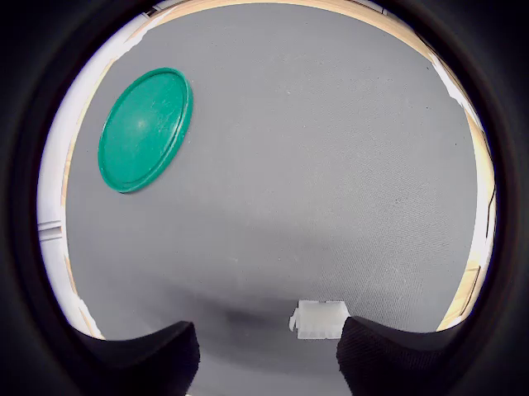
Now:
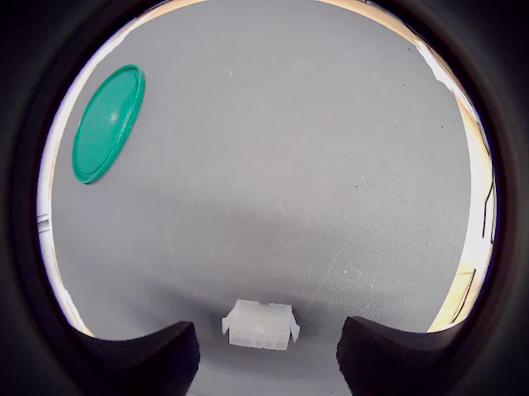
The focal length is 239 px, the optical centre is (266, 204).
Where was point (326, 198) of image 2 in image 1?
[374, 211]
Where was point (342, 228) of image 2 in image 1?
[385, 235]
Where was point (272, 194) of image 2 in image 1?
[332, 208]
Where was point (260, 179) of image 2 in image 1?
[323, 195]
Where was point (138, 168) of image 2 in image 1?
[196, 181]
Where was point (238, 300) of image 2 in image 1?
[301, 300]
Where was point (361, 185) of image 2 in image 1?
[399, 199]
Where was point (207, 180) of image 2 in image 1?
[275, 195]
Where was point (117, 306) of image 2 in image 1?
[158, 317]
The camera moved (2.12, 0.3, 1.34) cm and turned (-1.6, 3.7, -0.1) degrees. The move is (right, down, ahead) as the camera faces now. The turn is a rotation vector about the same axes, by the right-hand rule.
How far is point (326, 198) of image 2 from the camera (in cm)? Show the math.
In image 1: (374, 211)
Lens distortion: too large to triangulate
Depth ≈ 9.2 cm
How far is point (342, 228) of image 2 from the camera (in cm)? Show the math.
In image 1: (385, 235)
Lens distortion: too large to triangulate
Depth ≈ 9.2 cm
